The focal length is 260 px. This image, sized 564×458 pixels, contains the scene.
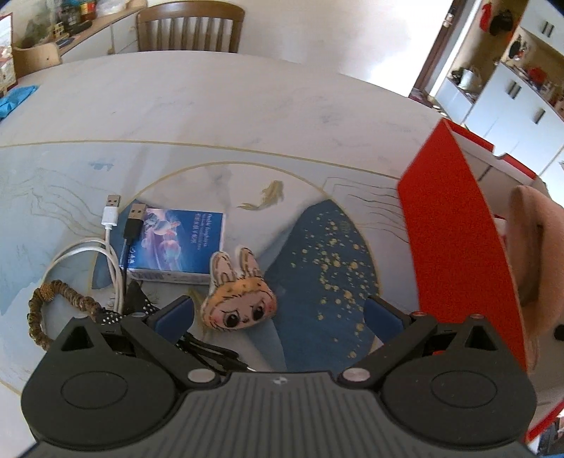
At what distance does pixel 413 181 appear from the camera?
9.95 inches

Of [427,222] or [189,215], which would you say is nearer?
[189,215]

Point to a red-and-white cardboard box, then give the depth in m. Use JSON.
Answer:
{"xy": [454, 240], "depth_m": 0.176}

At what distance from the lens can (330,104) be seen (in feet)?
1.20

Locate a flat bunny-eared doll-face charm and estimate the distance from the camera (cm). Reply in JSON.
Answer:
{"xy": [238, 296], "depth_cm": 15.8}

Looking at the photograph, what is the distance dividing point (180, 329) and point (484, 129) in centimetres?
255.1

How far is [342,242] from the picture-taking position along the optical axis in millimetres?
235

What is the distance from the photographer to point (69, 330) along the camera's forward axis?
0.07m

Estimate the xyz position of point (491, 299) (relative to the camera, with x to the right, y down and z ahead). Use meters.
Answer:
(0.137, 0.042, 0.127)

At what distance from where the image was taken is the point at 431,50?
1.94m

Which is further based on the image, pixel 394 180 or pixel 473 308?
pixel 394 180

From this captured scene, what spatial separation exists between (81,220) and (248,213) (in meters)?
0.16

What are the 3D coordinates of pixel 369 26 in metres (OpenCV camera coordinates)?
(0.381, -0.882, 0.806)

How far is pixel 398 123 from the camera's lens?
0.38 m

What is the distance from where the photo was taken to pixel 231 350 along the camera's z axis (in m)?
0.17

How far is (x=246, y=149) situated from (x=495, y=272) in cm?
25.9

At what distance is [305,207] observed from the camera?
0.25 m

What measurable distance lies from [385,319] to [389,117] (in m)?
0.39

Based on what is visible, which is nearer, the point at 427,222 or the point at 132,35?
the point at 427,222

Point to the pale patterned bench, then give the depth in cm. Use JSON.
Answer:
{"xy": [246, 106], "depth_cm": 32.5}
